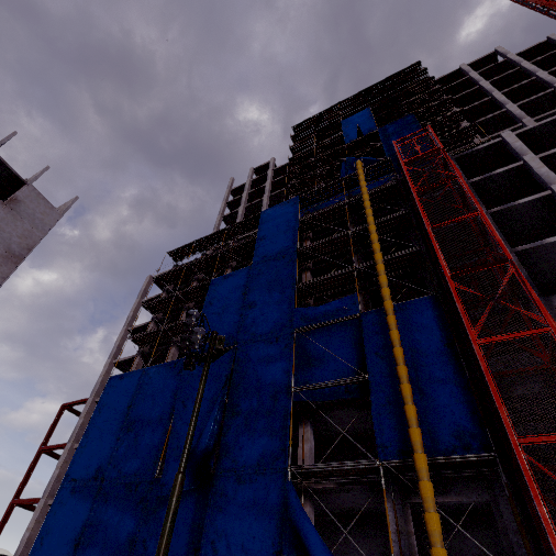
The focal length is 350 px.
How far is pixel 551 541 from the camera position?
9.68 m

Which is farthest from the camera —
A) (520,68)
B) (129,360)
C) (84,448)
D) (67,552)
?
(520,68)

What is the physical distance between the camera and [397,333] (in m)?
17.3

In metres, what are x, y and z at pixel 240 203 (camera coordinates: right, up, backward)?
(-6.15, 11.57, -56.37)

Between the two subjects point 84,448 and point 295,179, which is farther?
point 295,179

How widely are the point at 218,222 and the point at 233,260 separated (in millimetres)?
19936

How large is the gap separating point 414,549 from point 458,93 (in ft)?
172

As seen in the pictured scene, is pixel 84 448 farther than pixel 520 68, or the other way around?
pixel 520 68

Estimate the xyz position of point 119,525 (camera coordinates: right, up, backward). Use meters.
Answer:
(-8.22, -12.86, -16.83)

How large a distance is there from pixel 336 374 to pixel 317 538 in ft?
24.9

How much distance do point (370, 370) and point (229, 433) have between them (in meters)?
8.02

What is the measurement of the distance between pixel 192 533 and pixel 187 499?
5.28 ft

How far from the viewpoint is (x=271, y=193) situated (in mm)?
50672

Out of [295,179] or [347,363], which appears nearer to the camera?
[347,363]

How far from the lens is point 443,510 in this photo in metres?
15.9

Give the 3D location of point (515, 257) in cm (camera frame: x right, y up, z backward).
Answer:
(1281, 101, -2018)

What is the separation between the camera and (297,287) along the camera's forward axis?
79.1ft

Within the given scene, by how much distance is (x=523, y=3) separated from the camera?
60200mm

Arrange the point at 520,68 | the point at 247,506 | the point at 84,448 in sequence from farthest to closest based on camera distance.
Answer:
1. the point at 520,68
2. the point at 84,448
3. the point at 247,506

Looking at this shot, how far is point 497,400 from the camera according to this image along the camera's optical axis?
12.8 meters

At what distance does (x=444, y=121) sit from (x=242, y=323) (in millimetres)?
32120

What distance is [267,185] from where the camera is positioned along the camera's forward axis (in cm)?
5275

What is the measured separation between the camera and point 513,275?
16.2 meters
